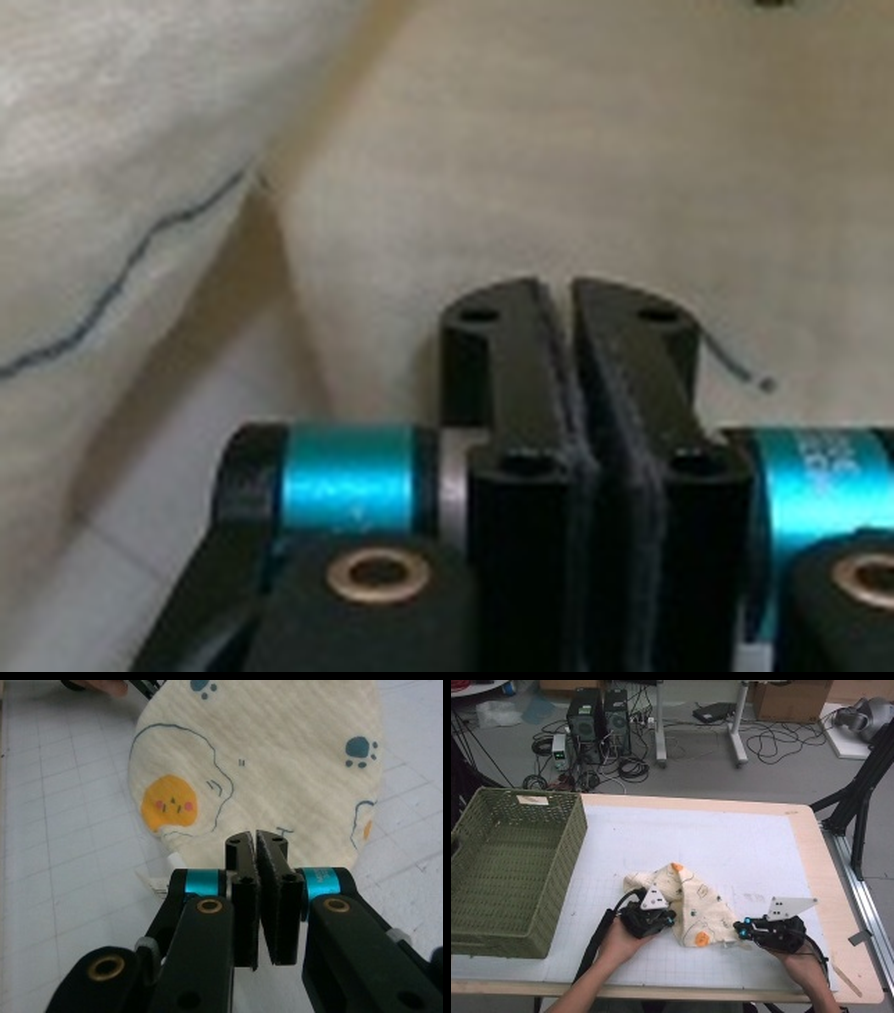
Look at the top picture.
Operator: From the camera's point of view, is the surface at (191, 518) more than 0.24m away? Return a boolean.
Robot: False
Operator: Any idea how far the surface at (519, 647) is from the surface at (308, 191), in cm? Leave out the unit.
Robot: 5.3
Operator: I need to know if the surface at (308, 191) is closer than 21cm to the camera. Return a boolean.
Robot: True
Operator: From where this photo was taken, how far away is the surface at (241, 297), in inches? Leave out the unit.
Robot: 4.3
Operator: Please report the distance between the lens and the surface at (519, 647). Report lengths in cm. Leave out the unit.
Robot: 8.1
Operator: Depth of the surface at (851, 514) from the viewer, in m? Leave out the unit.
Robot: 0.080
